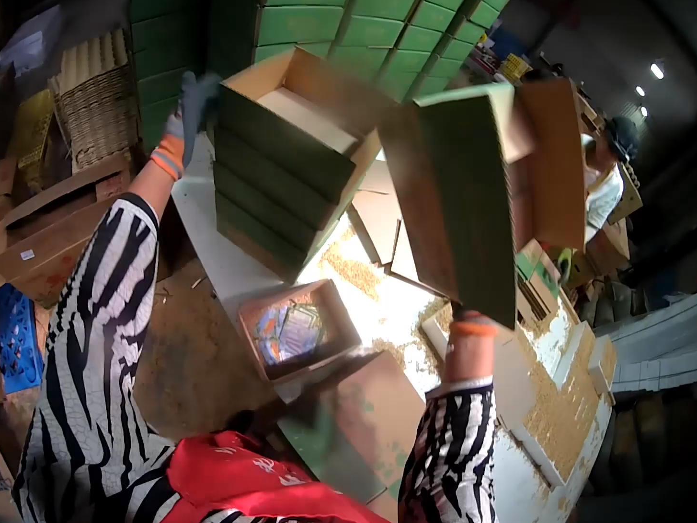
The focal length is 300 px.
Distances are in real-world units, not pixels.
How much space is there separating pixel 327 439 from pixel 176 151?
20.73 inches

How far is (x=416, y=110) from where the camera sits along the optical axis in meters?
0.256

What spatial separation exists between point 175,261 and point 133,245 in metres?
1.263

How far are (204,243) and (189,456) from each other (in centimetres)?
57.3

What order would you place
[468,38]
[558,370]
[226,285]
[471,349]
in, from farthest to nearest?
[558,370]
[468,38]
[226,285]
[471,349]

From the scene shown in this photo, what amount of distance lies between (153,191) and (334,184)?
24.8 centimetres

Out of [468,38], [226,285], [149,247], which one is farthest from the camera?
[468,38]

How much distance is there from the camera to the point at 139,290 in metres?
0.266

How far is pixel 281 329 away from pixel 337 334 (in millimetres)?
134

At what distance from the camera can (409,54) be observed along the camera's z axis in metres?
0.716

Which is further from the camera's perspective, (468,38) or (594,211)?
(594,211)

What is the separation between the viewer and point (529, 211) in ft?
1.250

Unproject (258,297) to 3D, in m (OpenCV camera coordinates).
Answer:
(-0.215, 0.086, 0.678)

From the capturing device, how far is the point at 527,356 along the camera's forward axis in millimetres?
831

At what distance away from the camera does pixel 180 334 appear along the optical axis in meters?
1.221

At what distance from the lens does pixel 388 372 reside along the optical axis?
0.577 meters

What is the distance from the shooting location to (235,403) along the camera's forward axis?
116.3 centimetres

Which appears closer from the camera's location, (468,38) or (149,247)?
(149,247)

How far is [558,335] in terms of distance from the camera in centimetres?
107.4

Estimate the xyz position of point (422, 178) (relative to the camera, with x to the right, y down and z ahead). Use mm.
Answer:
(80, -89, 302)

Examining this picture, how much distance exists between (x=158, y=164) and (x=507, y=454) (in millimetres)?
1185

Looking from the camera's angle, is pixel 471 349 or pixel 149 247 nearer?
pixel 149 247

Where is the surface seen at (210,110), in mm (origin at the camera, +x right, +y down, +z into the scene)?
(-224, -239, 390)
